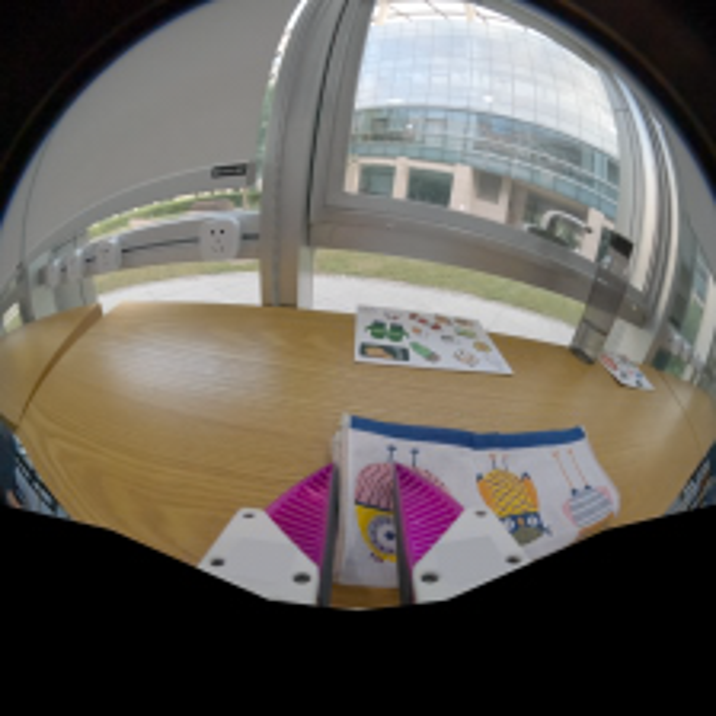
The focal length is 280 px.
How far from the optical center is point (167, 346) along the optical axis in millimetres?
306

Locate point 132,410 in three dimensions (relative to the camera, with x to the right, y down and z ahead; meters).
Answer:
(-0.231, 0.055, 0.210)

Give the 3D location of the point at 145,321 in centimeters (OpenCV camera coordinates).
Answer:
(-34.4, -5.8, 35.1)

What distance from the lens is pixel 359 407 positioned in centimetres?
26.2

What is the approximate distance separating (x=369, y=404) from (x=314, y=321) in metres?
0.171

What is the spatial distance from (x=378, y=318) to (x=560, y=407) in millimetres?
291

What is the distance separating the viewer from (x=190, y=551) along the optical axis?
12.5cm

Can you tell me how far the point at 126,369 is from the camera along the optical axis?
25.7cm

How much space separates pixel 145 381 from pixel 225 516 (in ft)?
0.632

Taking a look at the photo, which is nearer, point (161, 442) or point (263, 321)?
point (161, 442)

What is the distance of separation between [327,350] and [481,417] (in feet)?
0.628

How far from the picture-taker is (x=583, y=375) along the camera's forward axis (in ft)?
1.145

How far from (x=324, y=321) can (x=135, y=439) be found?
0.948ft

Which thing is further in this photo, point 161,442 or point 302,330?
point 302,330

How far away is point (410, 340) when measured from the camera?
371 mm

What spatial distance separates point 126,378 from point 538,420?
48.3 centimetres

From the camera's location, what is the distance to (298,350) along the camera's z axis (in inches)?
13.01

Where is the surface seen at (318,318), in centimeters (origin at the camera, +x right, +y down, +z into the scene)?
(-5.8, -5.6, 39.9)

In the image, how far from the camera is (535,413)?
0.887 ft

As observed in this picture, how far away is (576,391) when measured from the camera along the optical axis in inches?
12.30
